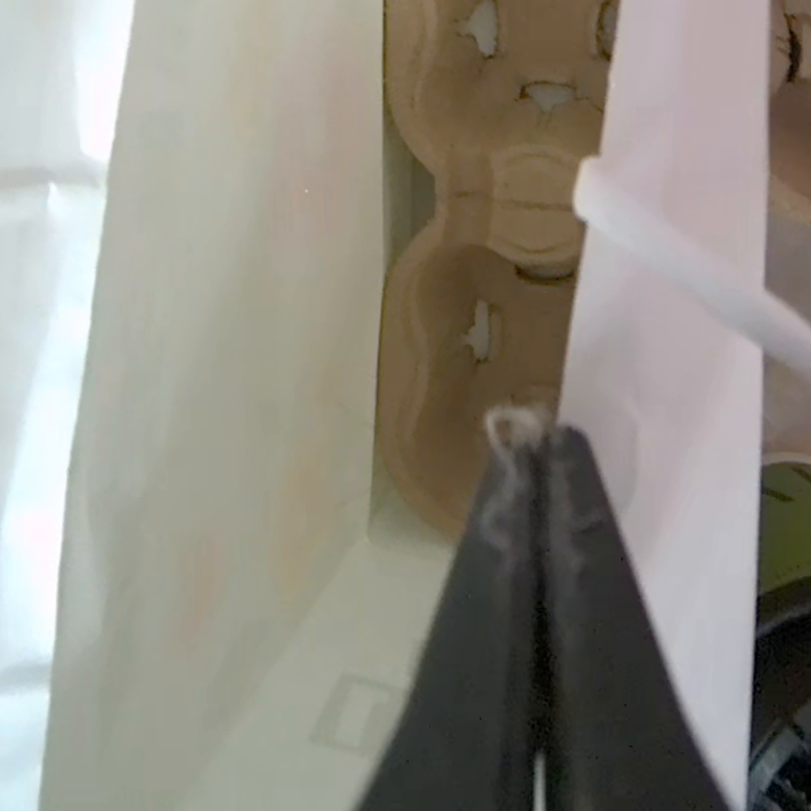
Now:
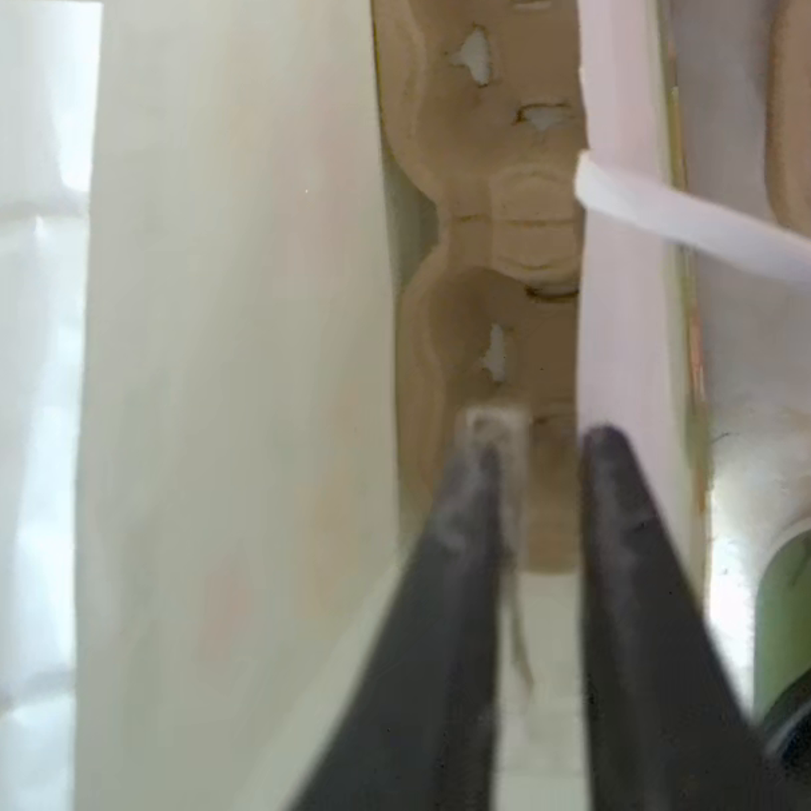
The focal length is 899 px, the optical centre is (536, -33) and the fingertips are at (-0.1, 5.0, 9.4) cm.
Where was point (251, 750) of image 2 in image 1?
[216, 733]
